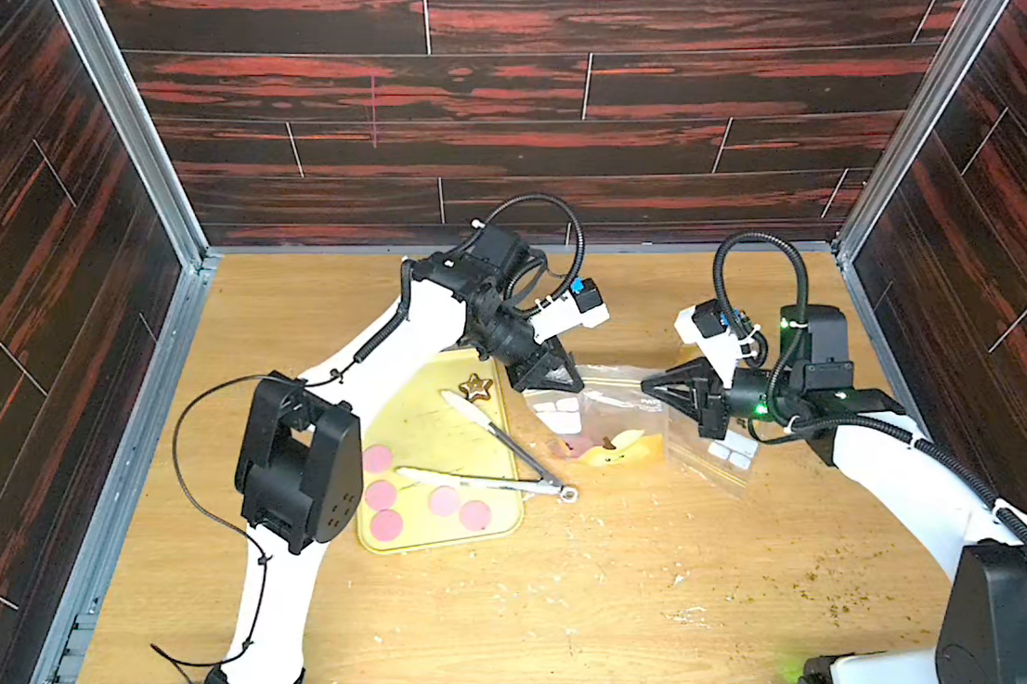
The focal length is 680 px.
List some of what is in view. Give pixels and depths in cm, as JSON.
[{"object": "metal tongs", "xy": [540, 483], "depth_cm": 91.0}]
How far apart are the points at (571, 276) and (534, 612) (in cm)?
41.8
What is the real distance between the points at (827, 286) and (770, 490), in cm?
42.7
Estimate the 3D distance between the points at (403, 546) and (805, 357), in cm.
54.2
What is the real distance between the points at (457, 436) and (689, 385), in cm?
36.2
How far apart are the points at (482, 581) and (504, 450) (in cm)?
17.8
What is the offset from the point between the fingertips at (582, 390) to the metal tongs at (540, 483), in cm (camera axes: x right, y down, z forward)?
-4.7, 13.1, 6.3
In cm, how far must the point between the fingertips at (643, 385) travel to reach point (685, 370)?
6.1
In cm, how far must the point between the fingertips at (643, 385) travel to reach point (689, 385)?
6.9
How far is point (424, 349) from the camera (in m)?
0.633
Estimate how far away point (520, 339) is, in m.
0.776
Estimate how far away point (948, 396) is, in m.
0.990
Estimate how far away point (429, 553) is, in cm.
88.2
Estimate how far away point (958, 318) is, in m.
0.956
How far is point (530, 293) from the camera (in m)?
0.768
